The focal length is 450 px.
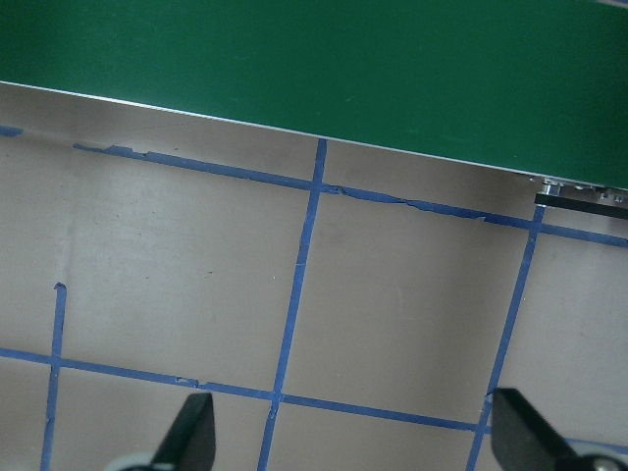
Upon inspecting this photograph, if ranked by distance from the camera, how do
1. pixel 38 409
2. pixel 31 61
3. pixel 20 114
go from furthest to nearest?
pixel 38 409 > pixel 20 114 > pixel 31 61

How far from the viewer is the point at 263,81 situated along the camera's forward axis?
1.254 ft

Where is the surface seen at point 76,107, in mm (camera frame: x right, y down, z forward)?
(-243, -125, 451)

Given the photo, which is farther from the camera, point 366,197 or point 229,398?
point 229,398

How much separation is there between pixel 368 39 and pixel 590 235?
0.313 m

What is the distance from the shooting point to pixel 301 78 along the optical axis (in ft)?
1.255

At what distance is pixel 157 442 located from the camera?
1.693ft

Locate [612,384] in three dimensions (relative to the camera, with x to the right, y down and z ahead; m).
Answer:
(0.332, 0.172, 0.511)

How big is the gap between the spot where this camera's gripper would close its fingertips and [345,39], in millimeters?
312

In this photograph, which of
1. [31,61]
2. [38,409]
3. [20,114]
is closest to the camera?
[31,61]

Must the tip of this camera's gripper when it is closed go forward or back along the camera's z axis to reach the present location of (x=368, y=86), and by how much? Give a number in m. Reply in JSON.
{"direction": "forward", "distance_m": 0.225}

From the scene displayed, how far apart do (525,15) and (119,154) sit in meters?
0.398

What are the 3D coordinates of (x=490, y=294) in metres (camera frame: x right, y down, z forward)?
(0.184, 0.068, 0.491)

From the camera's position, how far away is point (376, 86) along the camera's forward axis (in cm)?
38.5

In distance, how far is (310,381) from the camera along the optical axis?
50.5 cm

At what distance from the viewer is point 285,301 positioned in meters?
0.489

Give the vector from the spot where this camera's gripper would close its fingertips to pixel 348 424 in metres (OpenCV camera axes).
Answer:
(0.022, 0.158, 0.355)

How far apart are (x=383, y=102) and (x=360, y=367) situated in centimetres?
28.6

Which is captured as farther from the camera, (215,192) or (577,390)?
(577,390)

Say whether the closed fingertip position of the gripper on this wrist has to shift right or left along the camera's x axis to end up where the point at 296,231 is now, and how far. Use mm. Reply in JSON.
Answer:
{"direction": "left", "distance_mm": 35}

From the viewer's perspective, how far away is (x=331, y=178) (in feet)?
1.534

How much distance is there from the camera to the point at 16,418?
0.508m

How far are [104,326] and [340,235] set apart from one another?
273 mm

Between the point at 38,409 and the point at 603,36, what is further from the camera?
the point at 38,409

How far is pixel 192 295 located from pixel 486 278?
316mm

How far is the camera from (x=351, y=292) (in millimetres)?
489

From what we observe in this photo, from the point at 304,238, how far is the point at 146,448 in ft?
0.999
